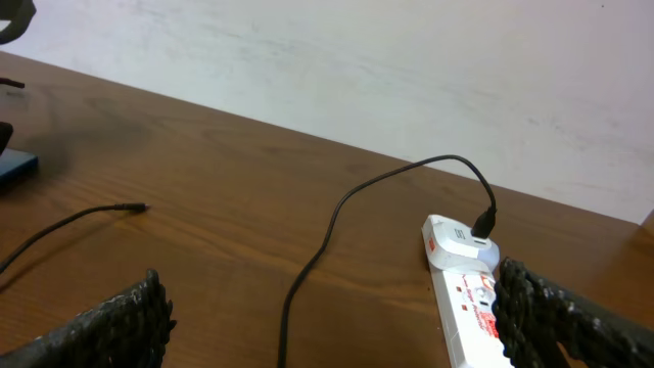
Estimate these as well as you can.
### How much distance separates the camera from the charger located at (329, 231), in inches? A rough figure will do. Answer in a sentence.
Seen from the camera, the charger located at (329, 231) lies at a depth of 15 inches.

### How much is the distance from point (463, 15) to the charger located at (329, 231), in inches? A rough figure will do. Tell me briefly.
Straight-line distance, point (463, 15) to the charger located at (329, 231): 15 inches.

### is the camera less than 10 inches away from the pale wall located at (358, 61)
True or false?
False

